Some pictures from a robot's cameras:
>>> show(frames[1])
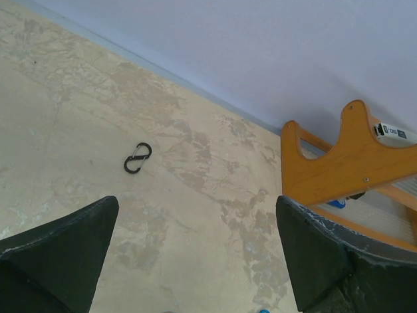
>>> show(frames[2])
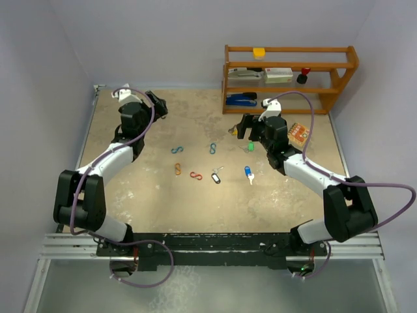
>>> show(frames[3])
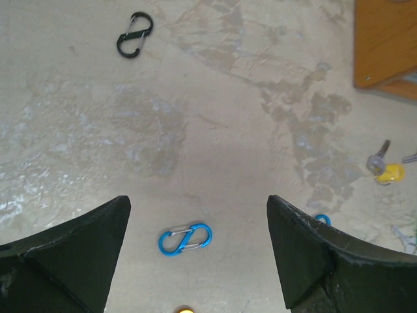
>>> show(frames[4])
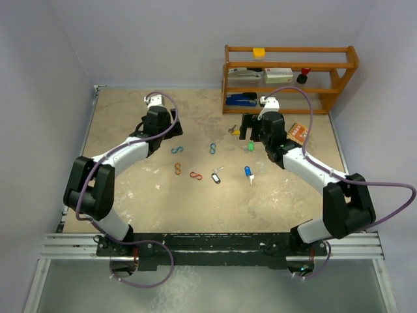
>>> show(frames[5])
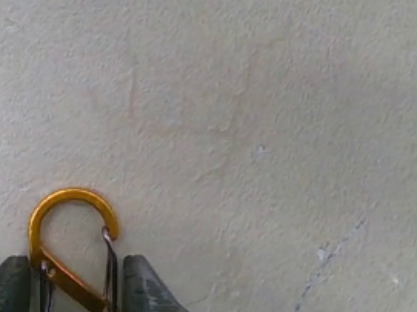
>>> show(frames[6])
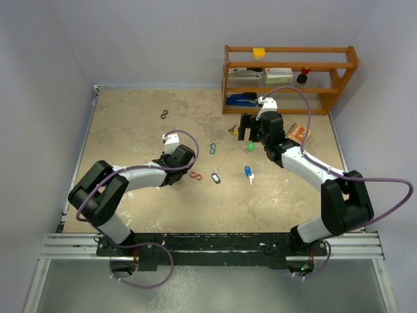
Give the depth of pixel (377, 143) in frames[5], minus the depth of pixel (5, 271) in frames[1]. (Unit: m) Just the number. 0.097
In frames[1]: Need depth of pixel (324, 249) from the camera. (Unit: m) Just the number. 0.085
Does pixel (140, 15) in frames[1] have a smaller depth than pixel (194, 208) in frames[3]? Nope.
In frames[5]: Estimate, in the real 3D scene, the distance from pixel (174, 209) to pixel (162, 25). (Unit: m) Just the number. 0.047
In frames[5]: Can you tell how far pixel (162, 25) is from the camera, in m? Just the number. 0.152
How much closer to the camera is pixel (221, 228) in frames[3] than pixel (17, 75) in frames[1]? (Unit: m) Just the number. 0.056
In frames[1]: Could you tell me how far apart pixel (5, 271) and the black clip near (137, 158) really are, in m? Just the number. 0.288
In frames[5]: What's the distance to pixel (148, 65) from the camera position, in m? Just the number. 0.151
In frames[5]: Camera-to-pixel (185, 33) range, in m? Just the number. 0.153
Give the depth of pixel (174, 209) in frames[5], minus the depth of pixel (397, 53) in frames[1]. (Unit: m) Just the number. -0.240
